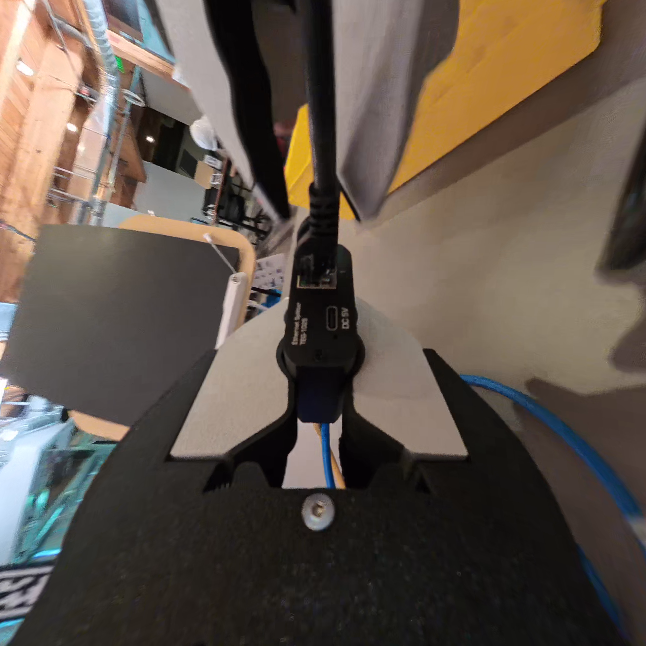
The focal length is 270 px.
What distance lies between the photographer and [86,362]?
16.52 inches

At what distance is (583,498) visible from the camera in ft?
0.41

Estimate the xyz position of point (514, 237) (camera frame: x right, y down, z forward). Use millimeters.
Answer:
(126, -56, 178)

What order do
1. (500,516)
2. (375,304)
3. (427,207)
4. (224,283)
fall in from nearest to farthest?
(500,516) → (427,207) → (375,304) → (224,283)

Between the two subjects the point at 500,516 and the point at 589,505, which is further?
the point at 589,505

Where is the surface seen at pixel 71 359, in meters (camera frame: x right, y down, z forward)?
(-0.398, 0.058, 0.429)

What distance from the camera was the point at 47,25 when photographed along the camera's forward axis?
12.446ft

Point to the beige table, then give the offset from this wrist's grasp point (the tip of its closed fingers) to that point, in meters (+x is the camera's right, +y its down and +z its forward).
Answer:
(489,279), offset (0.116, -0.020, 0.044)

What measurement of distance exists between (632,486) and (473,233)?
0.542ft

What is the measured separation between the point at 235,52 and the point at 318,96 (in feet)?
0.12

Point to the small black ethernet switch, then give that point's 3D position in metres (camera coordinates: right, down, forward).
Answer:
[321, 314], at (0.000, -0.003, 0.084)

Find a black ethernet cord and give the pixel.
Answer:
[323, 140]

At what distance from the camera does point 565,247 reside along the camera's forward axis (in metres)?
0.15

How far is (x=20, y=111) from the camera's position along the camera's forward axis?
3.71 meters

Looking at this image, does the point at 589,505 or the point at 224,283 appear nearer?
the point at 589,505

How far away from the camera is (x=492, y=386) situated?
0.538 ft

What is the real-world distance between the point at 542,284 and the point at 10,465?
604.1 centimetres

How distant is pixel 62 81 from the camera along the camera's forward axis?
399.3cm

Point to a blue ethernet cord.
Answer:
(545, 412)

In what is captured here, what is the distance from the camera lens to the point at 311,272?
91 millimetres

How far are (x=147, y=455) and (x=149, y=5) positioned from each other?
0.12 meters
